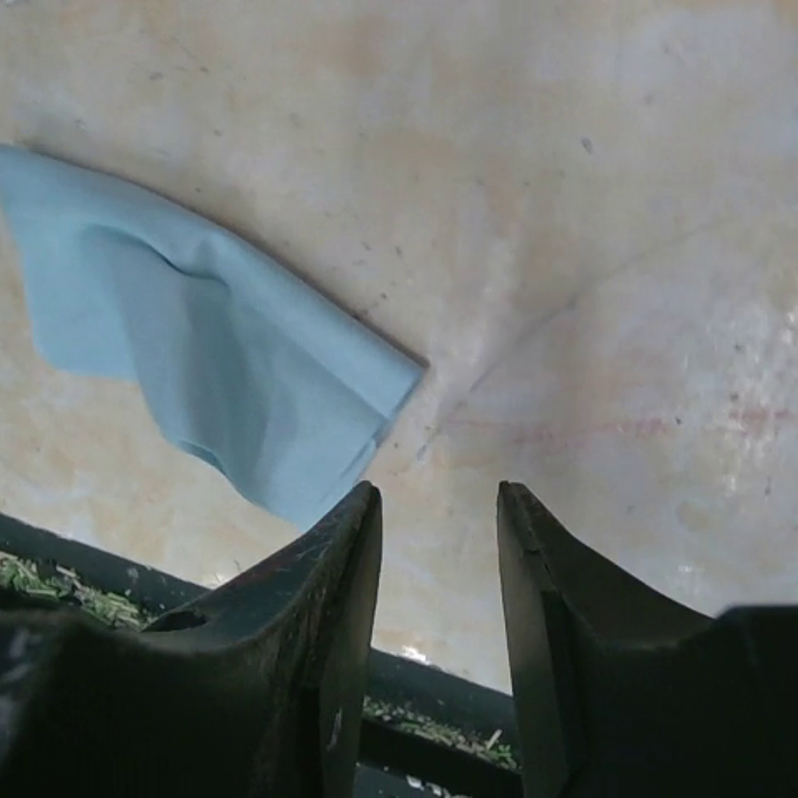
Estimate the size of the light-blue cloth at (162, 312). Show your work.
Physical size: about 13.3 cm
Edge pixels: (0, 201), (372, 455)
Size in pixels = sqrt((372 - 0)^2 + (455 - 201)^2) = 450 px
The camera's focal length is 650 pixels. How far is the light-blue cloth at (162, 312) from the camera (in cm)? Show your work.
Distance = focal length * physical size / size in pixels = 650 * 13.3 / 450 = 19.2 cm
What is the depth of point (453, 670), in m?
0.199
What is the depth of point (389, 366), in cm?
18.0
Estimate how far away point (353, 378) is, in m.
0.183
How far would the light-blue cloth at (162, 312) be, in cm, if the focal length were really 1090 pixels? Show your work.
Distance = focal length * physical size / size in pixels = 1090 * 13.3 / 450 = 32.2 cm
